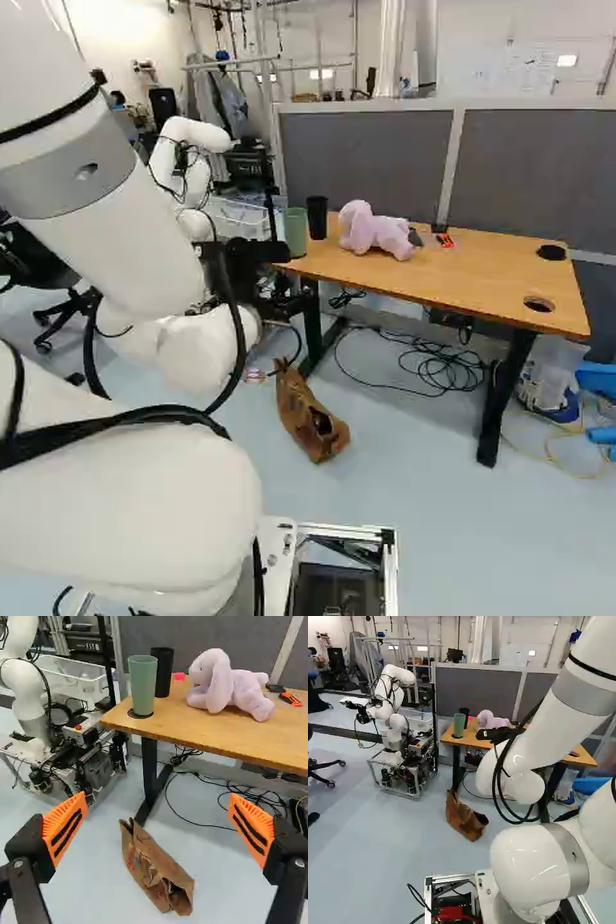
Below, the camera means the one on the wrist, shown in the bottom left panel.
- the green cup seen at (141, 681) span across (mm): 76
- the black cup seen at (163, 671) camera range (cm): 65
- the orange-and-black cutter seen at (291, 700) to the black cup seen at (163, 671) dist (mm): 513
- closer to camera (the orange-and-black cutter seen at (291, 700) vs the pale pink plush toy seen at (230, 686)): pale pink plush toy
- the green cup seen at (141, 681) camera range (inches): 21
